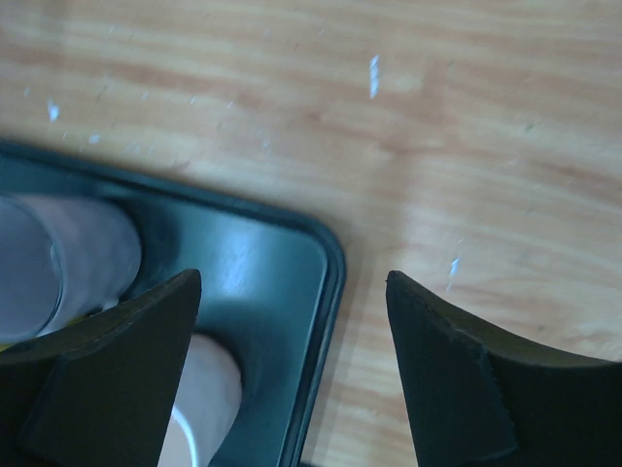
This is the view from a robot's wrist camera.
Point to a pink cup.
199,409

